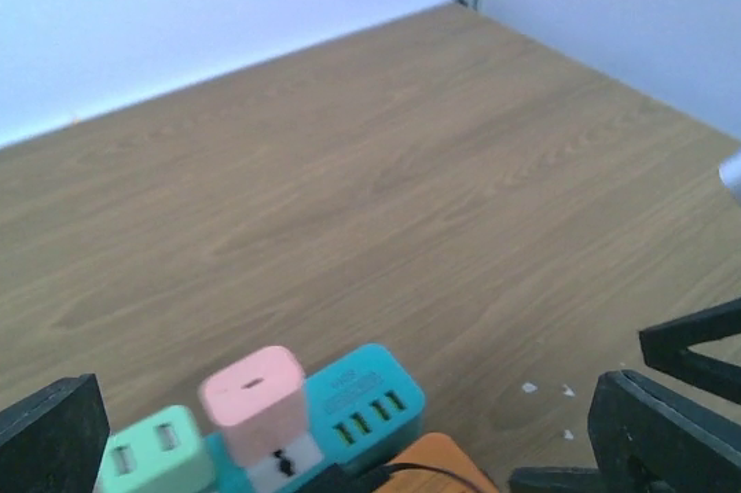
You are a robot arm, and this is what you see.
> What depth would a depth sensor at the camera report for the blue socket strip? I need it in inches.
10.9
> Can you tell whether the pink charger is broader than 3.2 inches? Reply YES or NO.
NO
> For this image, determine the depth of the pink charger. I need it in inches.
9.1
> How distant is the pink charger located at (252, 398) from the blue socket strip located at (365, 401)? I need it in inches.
2.7
